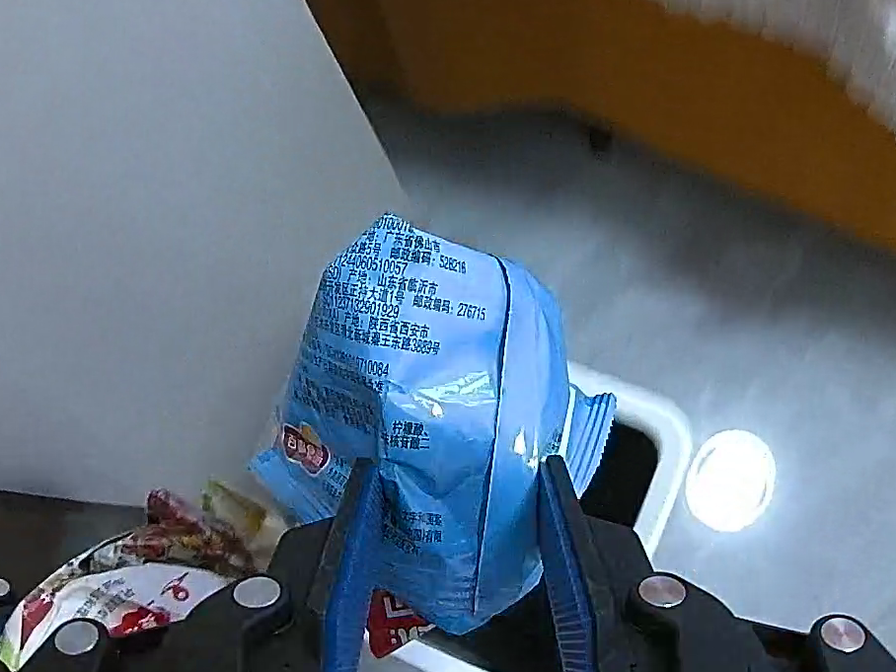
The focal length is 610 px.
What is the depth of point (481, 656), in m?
0.342
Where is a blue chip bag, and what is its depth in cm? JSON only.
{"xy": [430, 363], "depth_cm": 11.5}
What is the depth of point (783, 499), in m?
0.575
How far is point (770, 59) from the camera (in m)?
0.367
